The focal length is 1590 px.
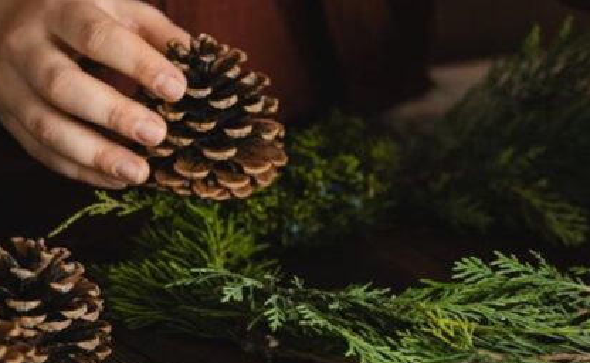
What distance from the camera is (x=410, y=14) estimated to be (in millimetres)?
1411

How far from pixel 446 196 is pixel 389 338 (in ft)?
0.86

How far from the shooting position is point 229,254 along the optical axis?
1011 millimetres

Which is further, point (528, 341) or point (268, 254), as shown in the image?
point (268, 254)

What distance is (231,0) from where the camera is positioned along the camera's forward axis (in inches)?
51.7

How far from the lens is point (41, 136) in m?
1.00

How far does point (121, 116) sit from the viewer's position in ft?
3.11

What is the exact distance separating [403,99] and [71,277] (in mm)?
584

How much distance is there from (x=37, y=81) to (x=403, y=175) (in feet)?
1.03

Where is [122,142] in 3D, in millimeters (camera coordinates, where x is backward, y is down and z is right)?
(-1012, -24, -108)

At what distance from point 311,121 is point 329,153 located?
0.86 feet

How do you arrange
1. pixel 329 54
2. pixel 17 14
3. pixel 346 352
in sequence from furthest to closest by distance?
pixel 329 54 > pixel 17 14 > pixel 346 352

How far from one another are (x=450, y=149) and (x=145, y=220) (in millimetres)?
237

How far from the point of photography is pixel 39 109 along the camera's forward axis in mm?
1003

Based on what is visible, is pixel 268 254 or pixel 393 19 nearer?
pixel 268 254

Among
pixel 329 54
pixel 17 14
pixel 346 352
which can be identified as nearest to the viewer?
pixel 346 352

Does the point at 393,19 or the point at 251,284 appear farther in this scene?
the point at 393,19

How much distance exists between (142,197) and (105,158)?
80mm

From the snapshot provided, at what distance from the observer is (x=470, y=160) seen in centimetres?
118

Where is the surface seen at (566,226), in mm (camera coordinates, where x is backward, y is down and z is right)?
(-1081, 30, 186)

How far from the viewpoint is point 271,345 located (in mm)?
908

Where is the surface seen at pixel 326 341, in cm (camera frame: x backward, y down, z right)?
(-91, 9, 2)

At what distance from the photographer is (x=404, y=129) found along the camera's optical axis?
132cm
